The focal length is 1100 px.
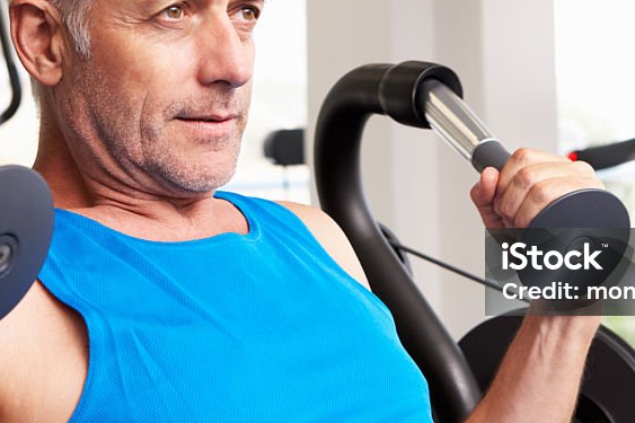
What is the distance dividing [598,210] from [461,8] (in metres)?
2.38

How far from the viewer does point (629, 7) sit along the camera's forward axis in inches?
200

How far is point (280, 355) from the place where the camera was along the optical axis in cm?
102

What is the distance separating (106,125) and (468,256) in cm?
234

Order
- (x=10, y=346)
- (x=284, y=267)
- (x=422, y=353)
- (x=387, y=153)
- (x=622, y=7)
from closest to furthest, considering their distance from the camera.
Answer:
(x=10, y=346), (x=284, y=267), (x=422, y=353), (x=387, y=153), (x=622, y=7)

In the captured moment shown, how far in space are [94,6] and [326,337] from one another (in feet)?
1.31

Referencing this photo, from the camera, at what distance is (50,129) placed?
117cm

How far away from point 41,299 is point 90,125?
9.3 inches

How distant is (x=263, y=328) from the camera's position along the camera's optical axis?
3.40 feet

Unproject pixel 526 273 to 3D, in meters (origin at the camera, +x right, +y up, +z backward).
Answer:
(0.21, -0.06, -1.10)

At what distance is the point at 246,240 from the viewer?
114 cm

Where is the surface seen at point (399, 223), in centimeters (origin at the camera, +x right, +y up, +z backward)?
(25, -4, -330)

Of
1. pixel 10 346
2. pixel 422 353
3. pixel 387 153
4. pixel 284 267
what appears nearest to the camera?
pixel 10 346

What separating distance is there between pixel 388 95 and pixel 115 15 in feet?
1.21

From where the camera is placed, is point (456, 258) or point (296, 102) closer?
point (456, 258)

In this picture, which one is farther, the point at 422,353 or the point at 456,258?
the point at 456,258

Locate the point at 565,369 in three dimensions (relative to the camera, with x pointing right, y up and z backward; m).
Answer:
(0.27, -0.17, -1.21)

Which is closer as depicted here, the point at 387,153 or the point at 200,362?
the point at 200,362

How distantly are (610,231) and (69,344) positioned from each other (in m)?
0.49

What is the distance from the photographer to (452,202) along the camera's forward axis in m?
3.35

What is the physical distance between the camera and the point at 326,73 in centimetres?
339

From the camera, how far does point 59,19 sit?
1.12 m

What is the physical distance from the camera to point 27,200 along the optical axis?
672 mm
